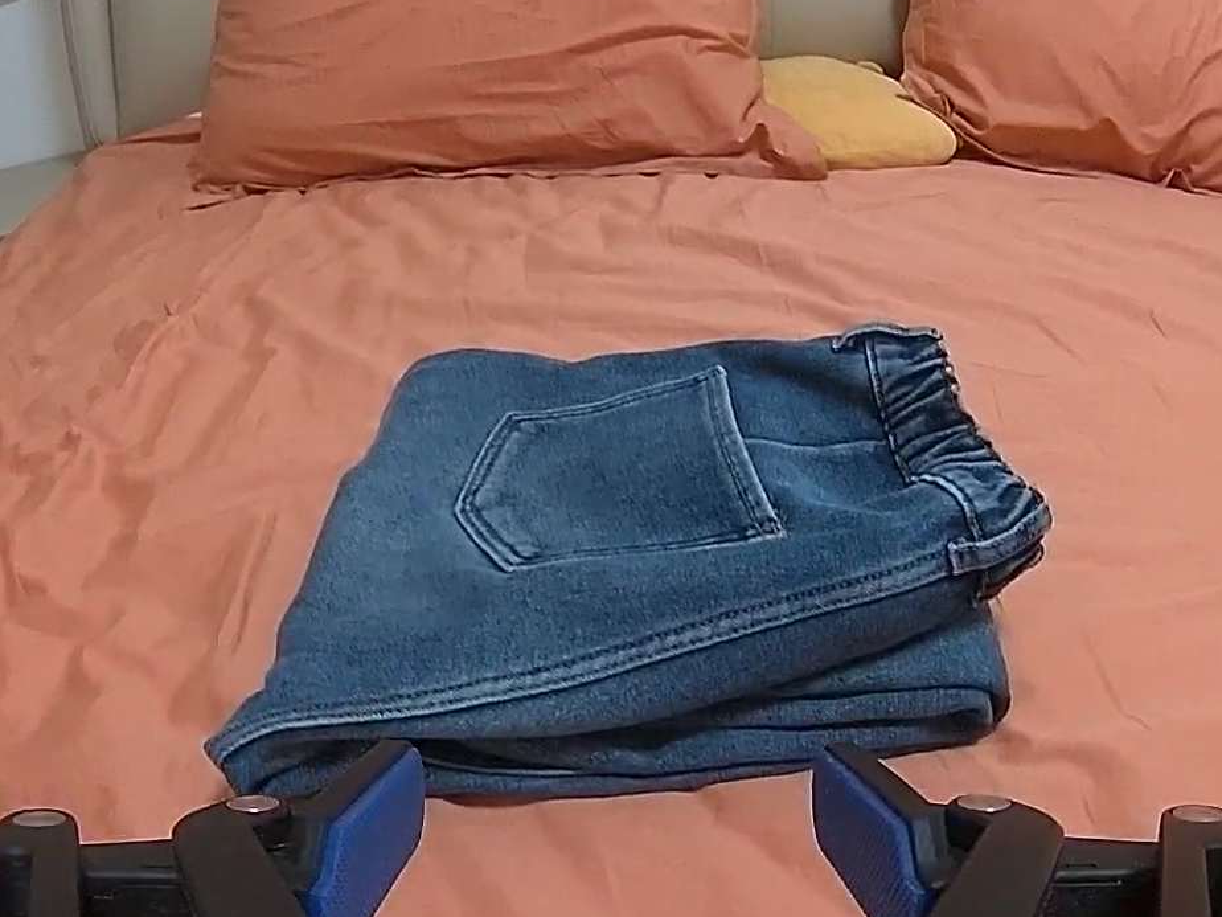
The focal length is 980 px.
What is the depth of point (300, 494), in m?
0.524
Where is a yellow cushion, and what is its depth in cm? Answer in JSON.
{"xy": [858, 114], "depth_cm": 95.2}
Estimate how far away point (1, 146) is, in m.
1.235
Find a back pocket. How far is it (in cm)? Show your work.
Pixel: (652, 467)
Endpoints: (457, 516), (747, 450)
Span in the image = √((747 - 457)² + (516 - 450)²) = 297 px
True span ≈ 13.2 cm
Distance from the camera = focal length × true span / span in the image = 980 × 13.2 / 297 = 43.6 cm
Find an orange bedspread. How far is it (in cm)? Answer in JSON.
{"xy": [20, 563], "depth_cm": 47.0}
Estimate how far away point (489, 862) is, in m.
0.354
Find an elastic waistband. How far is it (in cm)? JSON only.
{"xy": [939, 449], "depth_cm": 41.5}
